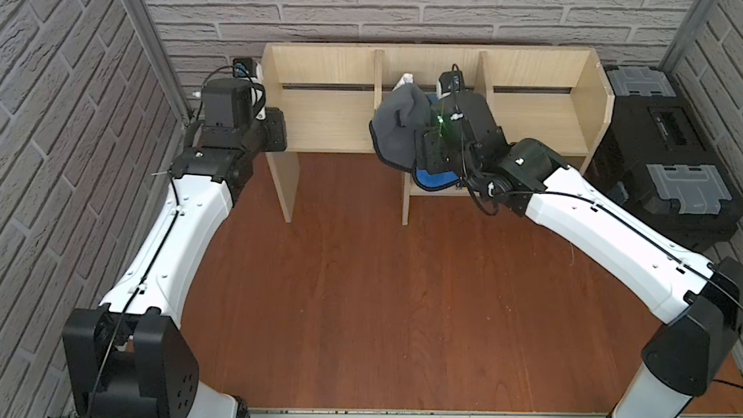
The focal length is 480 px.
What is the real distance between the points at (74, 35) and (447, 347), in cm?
85.8
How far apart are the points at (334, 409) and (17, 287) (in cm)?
52.8
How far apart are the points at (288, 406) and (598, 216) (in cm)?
61.0
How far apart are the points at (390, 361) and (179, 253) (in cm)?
49.7
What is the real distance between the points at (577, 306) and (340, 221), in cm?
50.4
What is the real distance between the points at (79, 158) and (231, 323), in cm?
40.3
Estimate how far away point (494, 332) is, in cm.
88.9
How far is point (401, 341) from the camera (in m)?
0.872
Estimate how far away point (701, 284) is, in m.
0.452
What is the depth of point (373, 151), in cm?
79.8
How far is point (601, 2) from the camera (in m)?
1.026
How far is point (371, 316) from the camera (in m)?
0.902
